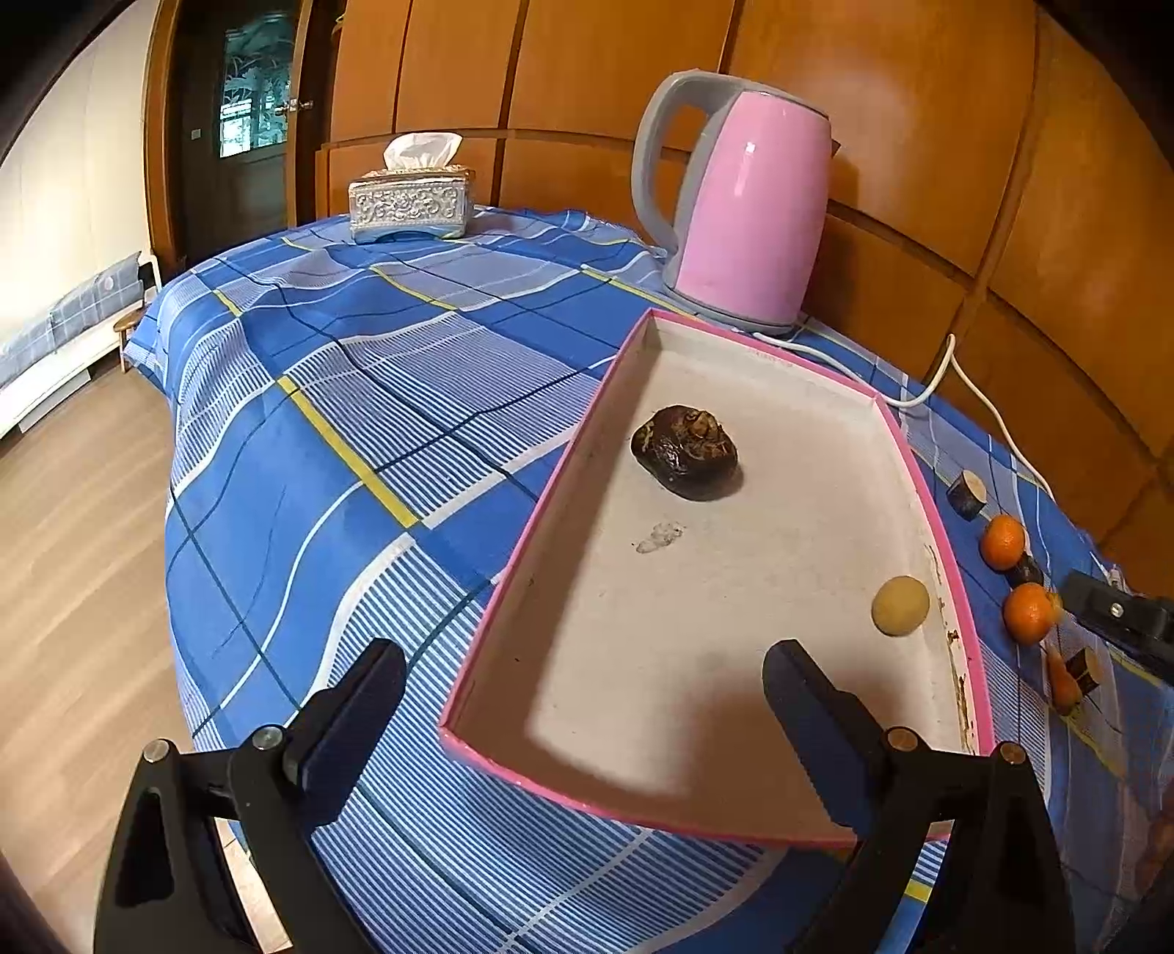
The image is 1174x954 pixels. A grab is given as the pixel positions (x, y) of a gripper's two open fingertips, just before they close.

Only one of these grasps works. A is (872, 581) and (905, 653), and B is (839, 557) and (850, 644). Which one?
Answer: A

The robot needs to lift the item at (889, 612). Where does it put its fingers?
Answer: [[867, 556], [917, 683]]

